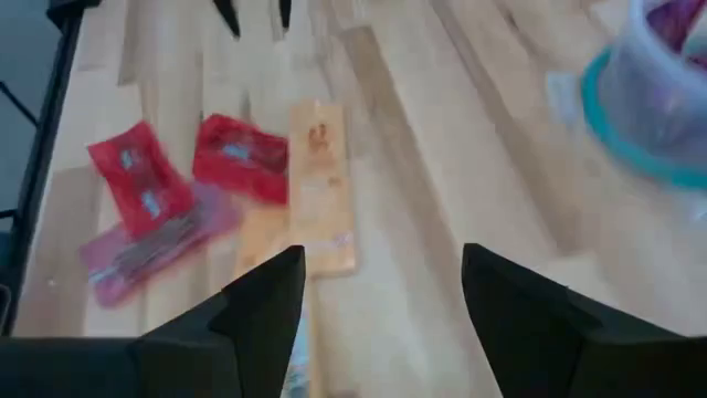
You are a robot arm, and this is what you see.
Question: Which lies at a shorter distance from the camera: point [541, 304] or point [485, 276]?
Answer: point [541, 304]

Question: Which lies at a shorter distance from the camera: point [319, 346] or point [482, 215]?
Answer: point [319, 346]

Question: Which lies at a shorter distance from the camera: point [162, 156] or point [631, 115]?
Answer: point [631, 115]

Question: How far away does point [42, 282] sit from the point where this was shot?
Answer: approximately 262 millimeters

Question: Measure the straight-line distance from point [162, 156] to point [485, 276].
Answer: approximately 299 millimeters

